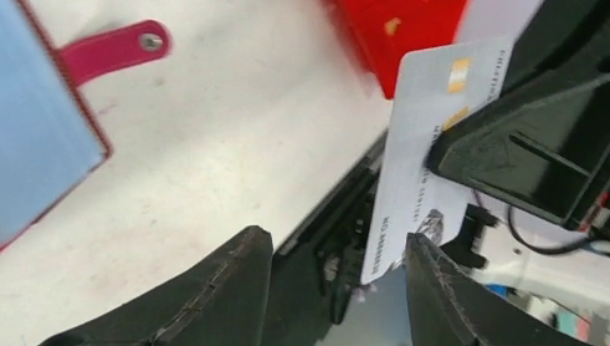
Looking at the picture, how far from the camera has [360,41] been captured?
0.502 metres

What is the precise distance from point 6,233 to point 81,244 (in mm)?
51

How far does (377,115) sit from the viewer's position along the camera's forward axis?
0.632 metres

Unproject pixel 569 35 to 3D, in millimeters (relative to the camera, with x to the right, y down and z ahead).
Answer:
(106, -55, 206)

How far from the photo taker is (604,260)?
0.496 metres

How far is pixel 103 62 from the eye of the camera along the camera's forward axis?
0.290 metres

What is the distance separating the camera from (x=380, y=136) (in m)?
0.655

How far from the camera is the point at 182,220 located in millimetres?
381

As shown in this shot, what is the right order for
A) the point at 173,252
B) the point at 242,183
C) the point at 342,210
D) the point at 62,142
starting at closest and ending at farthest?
1. the point at 62,142
2. the point at 173,252
3. the point at 242,183
4. the point at 342,210

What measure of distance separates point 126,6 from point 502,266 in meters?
0.408

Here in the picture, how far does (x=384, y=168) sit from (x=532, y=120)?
0.065 m

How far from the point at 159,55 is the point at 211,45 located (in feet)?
0.274

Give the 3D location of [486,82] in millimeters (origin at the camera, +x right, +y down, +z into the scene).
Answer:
(63, -31, 181)

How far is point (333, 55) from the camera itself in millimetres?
516

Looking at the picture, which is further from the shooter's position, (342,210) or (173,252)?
(342,210)

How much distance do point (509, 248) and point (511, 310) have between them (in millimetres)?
473

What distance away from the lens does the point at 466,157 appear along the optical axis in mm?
181

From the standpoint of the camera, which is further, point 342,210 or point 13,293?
point 342,210

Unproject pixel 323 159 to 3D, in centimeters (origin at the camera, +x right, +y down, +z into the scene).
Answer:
(2.0, -1.3, 54.0)

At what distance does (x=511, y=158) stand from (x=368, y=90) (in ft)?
1.338

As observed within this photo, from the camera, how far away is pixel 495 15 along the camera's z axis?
0.721 meters

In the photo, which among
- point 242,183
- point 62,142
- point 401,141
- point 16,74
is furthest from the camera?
point 242,183
